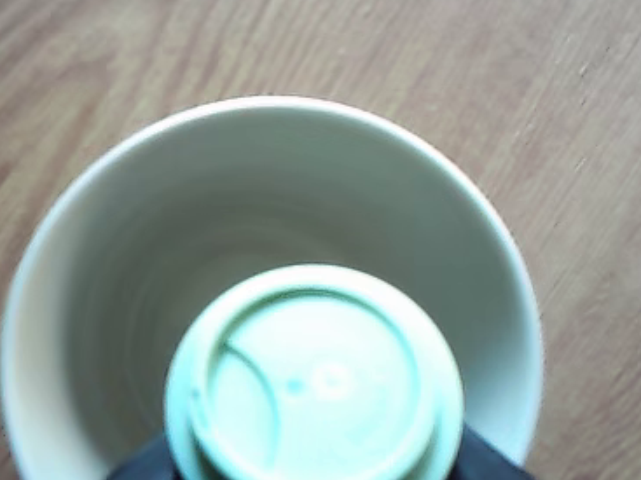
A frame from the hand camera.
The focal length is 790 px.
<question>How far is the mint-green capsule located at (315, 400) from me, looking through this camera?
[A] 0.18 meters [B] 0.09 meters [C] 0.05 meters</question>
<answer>[B] 0.09 meters</answer>
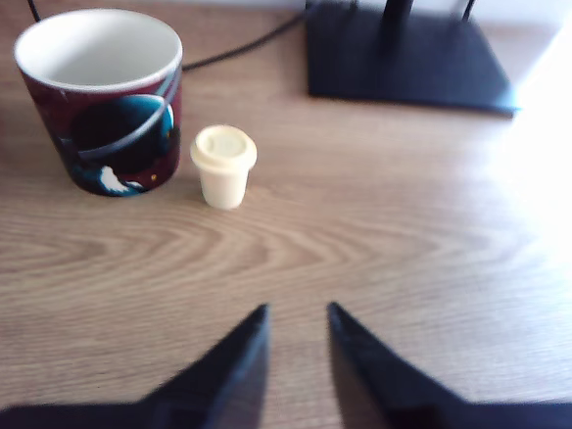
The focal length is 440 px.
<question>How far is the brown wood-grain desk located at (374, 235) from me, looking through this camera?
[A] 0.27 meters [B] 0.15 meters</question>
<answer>[A] 0.27 meters</answer>
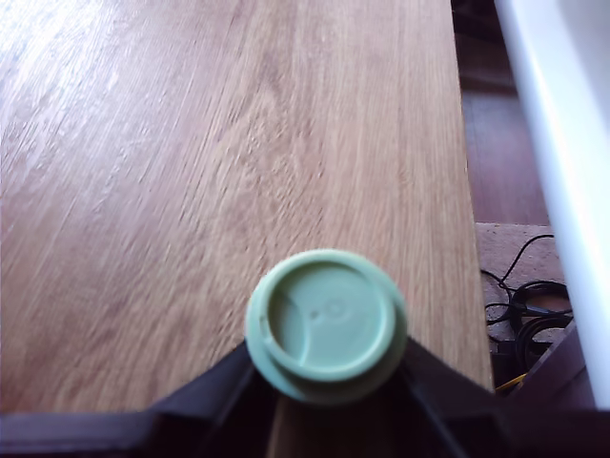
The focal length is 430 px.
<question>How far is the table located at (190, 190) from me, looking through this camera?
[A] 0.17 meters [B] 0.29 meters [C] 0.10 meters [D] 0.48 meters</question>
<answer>[A] 0.17 meters</answer>
